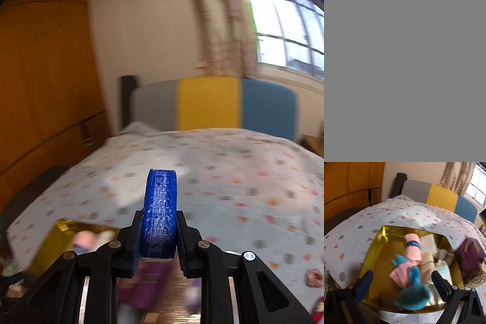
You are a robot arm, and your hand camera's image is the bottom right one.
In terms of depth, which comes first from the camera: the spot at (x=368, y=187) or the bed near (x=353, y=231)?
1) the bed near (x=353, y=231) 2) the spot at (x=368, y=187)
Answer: 1) the bed near (x=353, y=231)
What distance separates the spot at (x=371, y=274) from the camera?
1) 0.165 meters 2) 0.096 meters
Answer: 2) 0.096 meters
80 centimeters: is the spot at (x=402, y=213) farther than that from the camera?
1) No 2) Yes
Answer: 1) No
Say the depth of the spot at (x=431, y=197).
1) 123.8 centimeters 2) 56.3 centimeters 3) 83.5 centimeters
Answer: 3) 83.5 centimeters
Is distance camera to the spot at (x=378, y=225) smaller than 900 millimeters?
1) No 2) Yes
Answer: 2) Yes
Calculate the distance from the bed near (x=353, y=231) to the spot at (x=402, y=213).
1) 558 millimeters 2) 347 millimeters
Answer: 2) 347 millimeters
